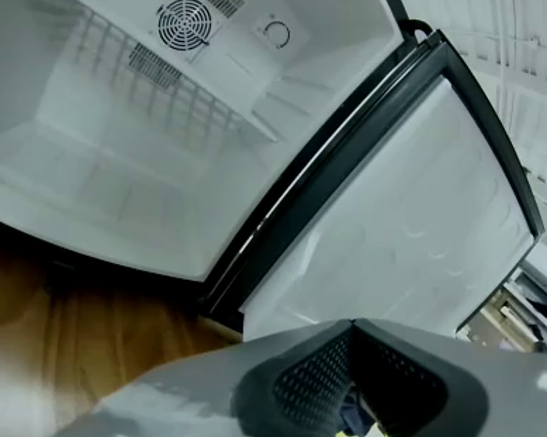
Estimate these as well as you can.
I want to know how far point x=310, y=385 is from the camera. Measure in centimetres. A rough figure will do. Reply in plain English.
It's 7 cm away.
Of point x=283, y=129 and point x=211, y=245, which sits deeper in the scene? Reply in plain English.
I'd go with point x=211, y=245.
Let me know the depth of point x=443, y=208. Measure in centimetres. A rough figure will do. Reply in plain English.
Close to 21 cm.
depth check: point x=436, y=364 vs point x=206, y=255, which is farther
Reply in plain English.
Point x=206, y=255.
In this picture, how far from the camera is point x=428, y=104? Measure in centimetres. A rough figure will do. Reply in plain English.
16 cm from the camera.
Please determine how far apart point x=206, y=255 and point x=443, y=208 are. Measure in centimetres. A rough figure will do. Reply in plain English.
It's about 33 cm.
